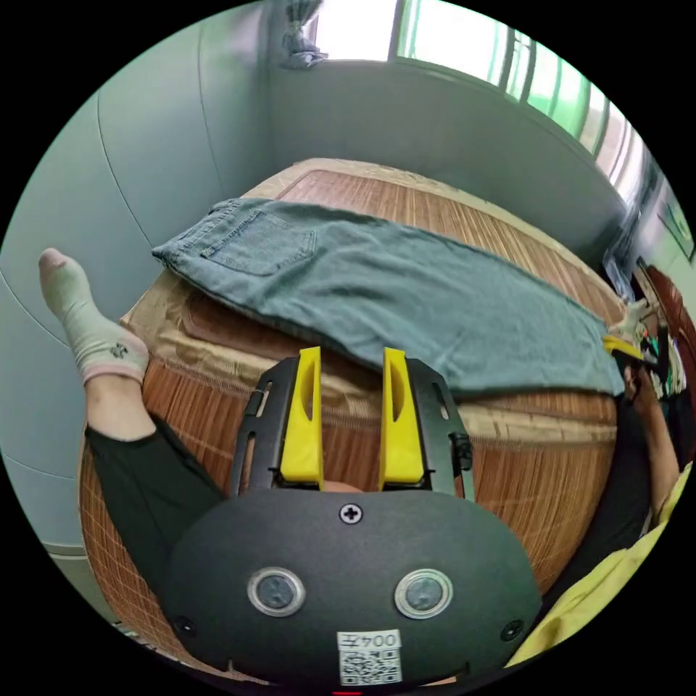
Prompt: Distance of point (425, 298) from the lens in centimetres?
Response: 28.7 cm.

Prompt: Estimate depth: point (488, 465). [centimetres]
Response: 19.0 cm.

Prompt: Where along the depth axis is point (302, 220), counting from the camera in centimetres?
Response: 33.8 cm.

